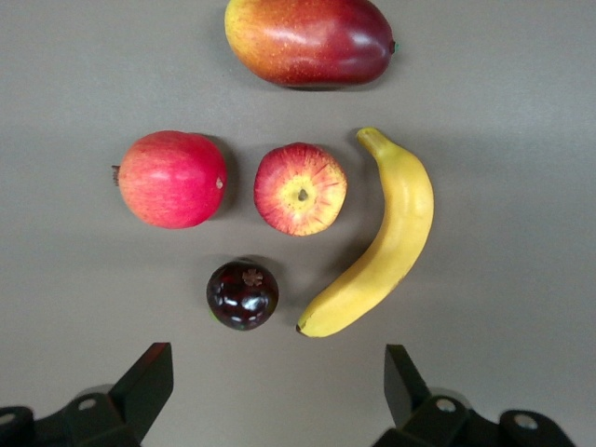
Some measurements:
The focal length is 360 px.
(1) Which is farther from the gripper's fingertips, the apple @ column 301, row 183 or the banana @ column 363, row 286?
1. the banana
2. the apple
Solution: 1
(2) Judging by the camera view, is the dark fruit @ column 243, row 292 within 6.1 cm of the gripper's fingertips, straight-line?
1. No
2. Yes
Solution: 1
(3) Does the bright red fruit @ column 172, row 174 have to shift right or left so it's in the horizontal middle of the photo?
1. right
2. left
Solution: 1
